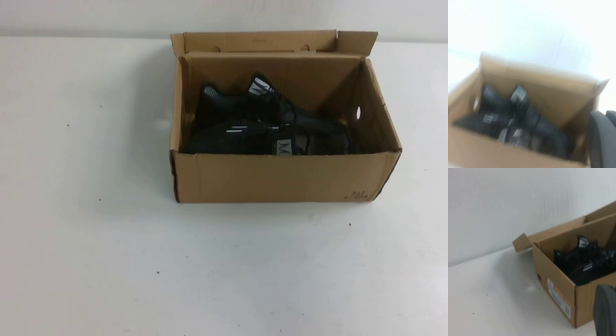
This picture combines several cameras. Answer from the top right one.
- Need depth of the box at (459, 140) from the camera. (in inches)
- 15.8 inches.
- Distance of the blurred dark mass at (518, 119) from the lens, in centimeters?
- 48.6 centimeters.
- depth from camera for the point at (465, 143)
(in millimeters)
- 401 millimeters.
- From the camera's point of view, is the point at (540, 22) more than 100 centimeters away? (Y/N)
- N.
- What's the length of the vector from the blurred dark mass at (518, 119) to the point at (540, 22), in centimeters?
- 36.7 centimeters.
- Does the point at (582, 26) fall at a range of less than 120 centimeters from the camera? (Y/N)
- Y.
